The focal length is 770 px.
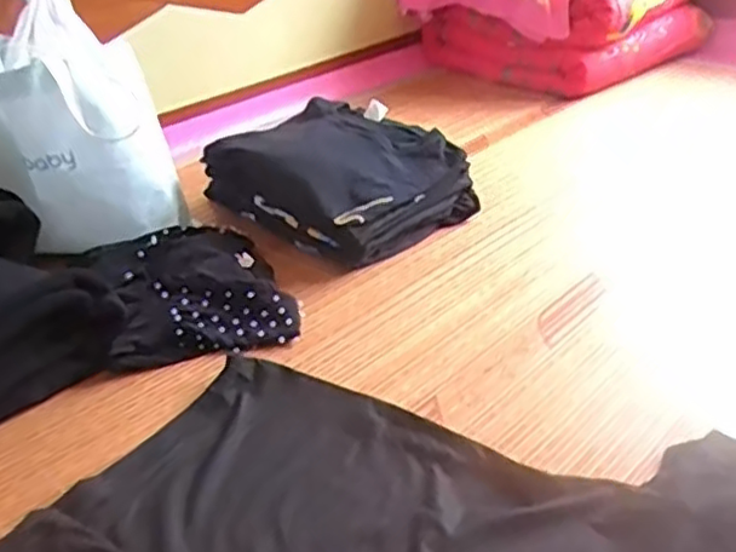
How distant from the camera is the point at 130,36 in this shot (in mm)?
1233

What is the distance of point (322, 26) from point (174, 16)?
1.299 feet

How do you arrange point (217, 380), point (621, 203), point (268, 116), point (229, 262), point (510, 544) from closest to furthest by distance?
point (510, 544) < point (217, 380) < point (229, 262) < point (621, 203) < point (268, 116)

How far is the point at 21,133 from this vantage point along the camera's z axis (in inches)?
35.94

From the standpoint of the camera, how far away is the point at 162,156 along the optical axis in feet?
3.40

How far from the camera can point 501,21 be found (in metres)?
1.67

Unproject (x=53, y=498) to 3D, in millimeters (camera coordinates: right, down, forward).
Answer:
(-283, 200, 691)

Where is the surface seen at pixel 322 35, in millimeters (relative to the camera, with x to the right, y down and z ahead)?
(-97, -514, 1636)

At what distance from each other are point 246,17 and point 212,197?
1.541 ft

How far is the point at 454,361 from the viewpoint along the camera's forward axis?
33.18 inches

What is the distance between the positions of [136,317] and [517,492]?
460 millimetres

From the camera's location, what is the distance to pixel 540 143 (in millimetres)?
1389

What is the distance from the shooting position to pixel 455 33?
1747 mm

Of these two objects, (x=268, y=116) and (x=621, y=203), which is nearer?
(x=621, y=203)

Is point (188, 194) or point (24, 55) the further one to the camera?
point (188, 194)

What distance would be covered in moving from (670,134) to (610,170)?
0.698 feet

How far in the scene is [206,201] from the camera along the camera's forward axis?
121.5 centimetres

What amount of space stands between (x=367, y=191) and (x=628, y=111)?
72.4cm

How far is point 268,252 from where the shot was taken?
106.2cm

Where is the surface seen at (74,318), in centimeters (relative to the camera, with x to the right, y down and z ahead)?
(-30.5, 4.5, 79.7)

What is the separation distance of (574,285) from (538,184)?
317 mm

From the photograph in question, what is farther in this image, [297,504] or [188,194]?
[188,194]

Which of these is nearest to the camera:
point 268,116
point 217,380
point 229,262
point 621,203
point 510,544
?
point 510,544
